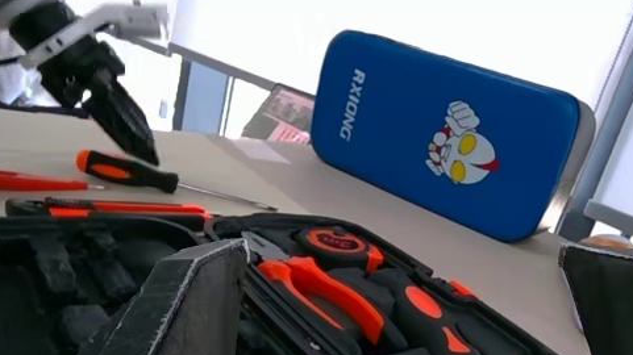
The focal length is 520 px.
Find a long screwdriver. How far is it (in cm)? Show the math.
Pixel: (112, 168)
Edges: (77, 160), (276, 210)
Span in the image = sqrt((276 - 77)**2 + (210 - 160)**2) = 205 px
Actual span ~ 17.7 cm
Depth = focal length * actual span / span in the image = 520 * 17.7 / 205 = 44.9 cm
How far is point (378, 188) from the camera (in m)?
0.705
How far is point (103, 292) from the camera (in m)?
0.265
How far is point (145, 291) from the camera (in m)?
0.070
